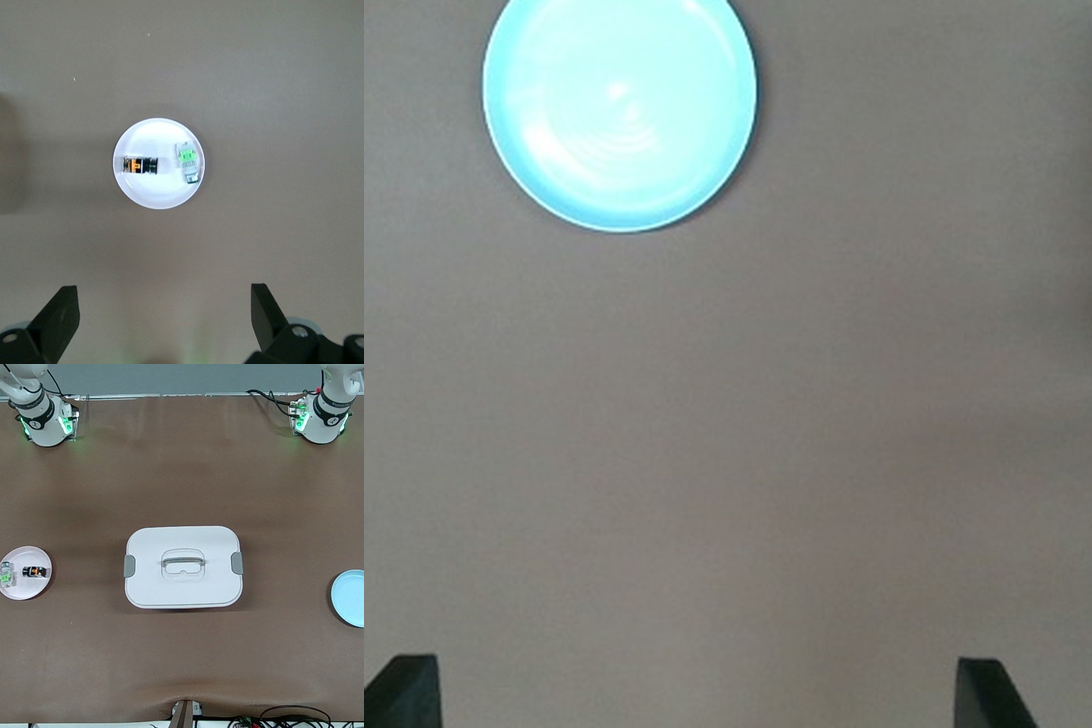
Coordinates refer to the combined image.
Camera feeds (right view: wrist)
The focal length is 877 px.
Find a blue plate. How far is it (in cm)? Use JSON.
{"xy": [620, 89], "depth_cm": 59.6}
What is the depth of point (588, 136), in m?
0.60
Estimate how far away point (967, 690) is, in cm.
14.0
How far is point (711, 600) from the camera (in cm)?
67.5
